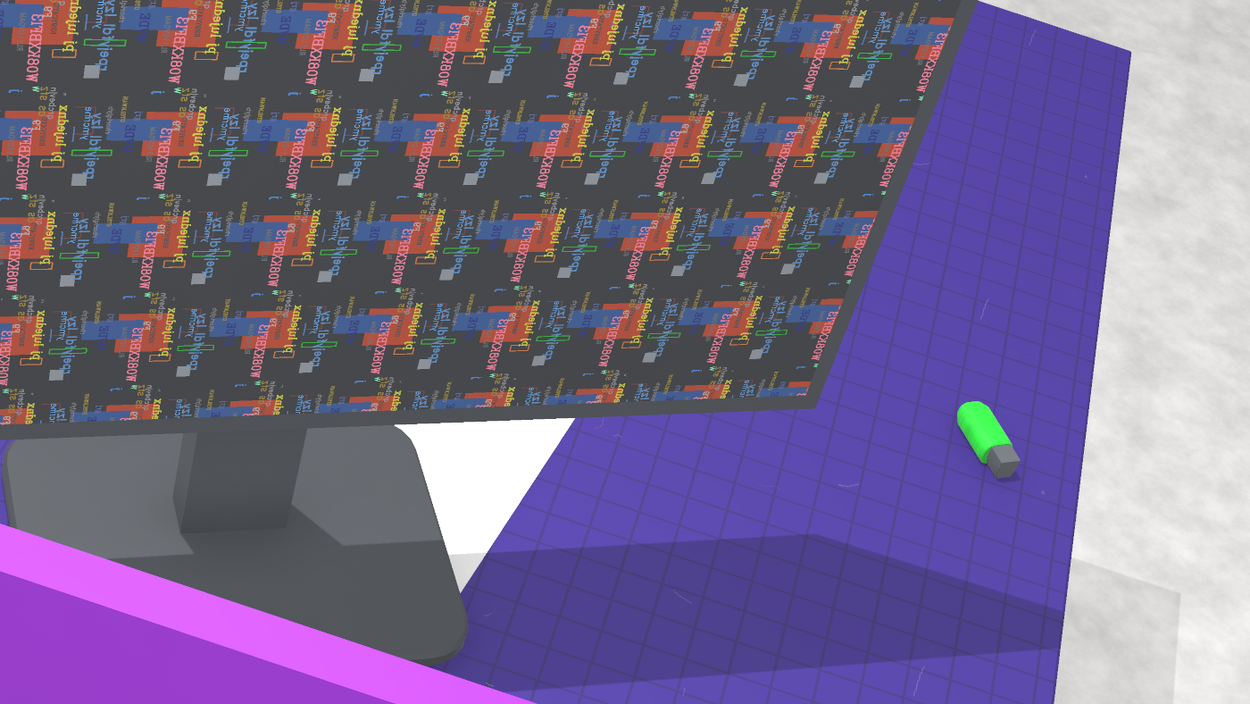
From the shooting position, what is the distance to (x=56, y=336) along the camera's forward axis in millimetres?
1147

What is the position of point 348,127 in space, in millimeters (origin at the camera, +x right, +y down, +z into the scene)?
(-122, -99, 1108)

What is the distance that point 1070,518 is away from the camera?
1.463 m

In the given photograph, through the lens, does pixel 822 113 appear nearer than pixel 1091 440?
Yes

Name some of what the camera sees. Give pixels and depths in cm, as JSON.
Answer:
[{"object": "plug", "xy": [987, 439], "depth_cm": 147.2}]

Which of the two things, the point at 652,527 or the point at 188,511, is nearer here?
the point at 188,511

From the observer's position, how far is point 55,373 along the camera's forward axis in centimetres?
116.3

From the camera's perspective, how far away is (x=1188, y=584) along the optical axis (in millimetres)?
2628

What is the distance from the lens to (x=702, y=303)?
125.2 centimetres

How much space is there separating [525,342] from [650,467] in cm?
19.8

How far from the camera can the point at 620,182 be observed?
117.8cm

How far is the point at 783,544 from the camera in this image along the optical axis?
1.391 m

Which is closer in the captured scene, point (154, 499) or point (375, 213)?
point (375, 213)

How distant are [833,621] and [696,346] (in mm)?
187

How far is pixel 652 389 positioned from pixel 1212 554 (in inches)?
60.03

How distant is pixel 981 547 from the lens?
4.683 feet

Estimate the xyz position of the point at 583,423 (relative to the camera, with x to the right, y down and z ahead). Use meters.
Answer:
(-0.024, 0.041, 1.424)

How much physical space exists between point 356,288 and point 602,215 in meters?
0.121
